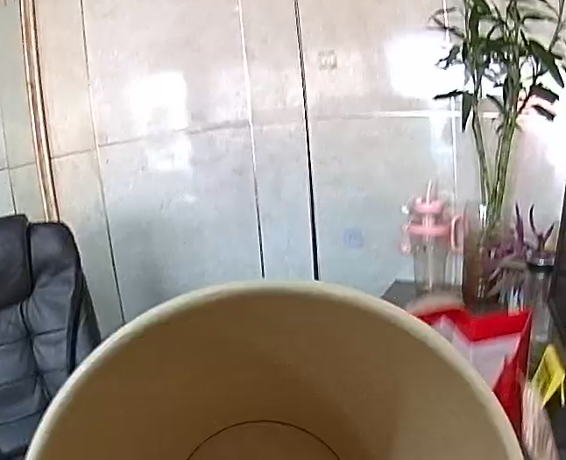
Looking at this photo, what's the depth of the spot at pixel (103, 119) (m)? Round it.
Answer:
around 1.79 meters
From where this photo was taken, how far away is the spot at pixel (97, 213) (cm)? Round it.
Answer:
around 189 centimeters
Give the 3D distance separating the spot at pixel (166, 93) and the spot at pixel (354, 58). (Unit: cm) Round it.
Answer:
around 60 centimeters
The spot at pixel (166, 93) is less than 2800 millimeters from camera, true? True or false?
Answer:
true
